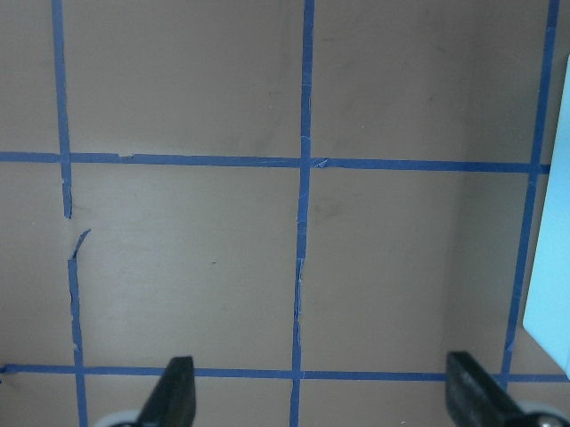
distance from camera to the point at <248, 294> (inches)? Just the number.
17.9
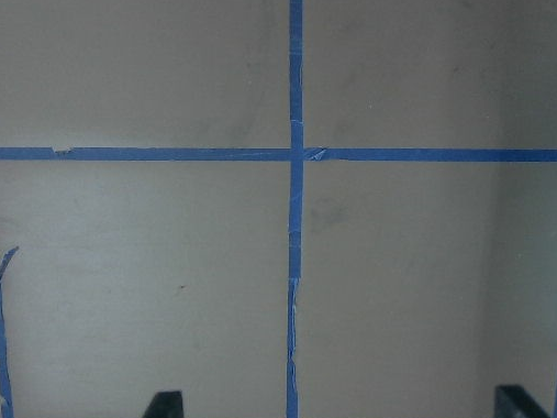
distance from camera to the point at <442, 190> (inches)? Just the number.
16.2
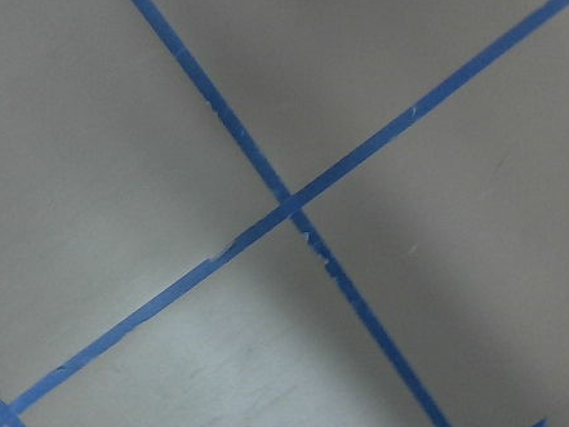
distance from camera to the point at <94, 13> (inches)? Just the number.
14.8
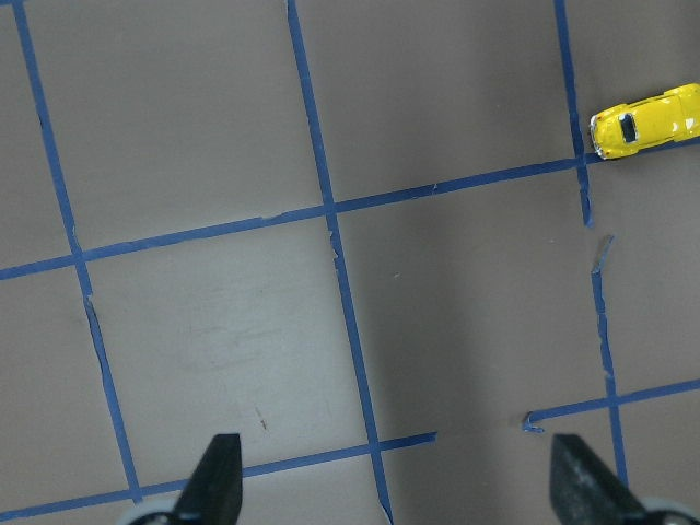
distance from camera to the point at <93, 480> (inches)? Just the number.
19.8
